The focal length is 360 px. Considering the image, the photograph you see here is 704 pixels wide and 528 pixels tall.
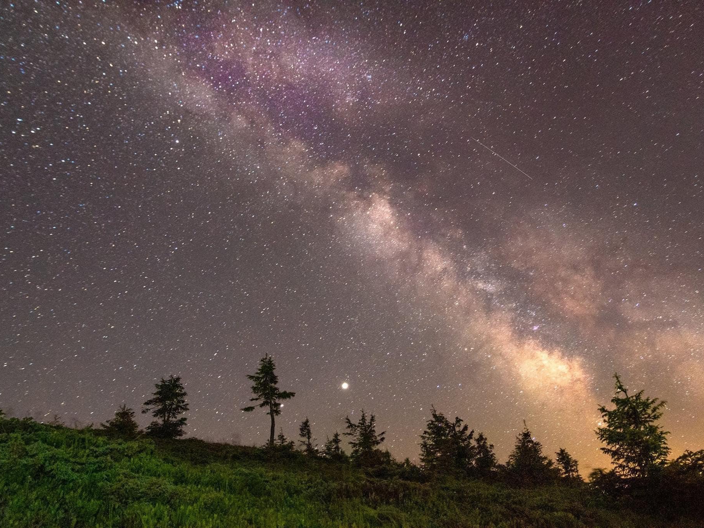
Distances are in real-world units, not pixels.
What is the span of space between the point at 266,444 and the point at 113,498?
94.2 ft

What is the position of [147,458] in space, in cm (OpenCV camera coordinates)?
(-759, 721, 1309)

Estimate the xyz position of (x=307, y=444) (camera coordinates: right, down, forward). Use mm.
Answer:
(-6743, 27177, 53579)

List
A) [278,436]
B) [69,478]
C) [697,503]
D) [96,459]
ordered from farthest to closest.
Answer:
[278,436] > [697,503] > [96,459] > [69,478]

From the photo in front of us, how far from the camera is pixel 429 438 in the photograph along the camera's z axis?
136ft

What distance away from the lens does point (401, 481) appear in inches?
675

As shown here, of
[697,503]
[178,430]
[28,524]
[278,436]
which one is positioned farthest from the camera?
[278,436]

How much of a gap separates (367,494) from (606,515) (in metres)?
9.79

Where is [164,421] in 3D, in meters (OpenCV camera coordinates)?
(-18.76, 15.85, 35.48)

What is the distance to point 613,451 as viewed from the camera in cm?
1816

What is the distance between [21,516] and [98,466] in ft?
13.9

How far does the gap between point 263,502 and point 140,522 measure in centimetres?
431

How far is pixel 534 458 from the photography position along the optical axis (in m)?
42.2

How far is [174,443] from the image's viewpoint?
27616 millimetres

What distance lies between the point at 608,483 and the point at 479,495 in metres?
6.69

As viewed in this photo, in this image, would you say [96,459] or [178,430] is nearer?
[96,459]

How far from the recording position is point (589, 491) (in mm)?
19454

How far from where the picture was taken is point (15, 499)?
6.58 metres

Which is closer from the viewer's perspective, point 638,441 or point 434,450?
point 638,441

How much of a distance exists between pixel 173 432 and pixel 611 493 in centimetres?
3484

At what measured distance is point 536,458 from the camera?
42670mm

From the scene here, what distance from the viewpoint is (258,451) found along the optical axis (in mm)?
28825

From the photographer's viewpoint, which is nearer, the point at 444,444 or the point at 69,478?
the point at 69,478
